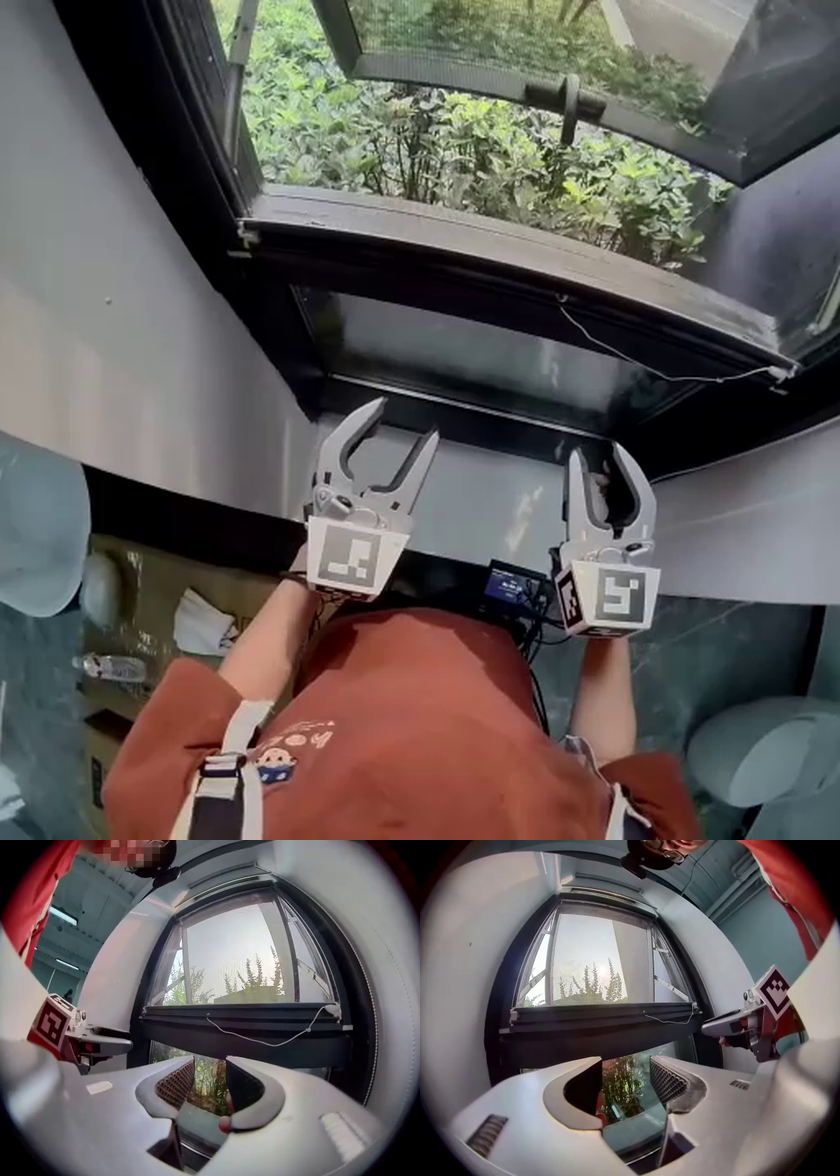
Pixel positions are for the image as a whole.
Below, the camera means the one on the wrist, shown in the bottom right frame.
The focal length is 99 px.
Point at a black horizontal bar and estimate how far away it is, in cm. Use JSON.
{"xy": [603, 1016], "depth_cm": 23.2}
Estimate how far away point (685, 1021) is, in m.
0.352
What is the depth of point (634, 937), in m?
0.658
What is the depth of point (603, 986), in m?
0.598
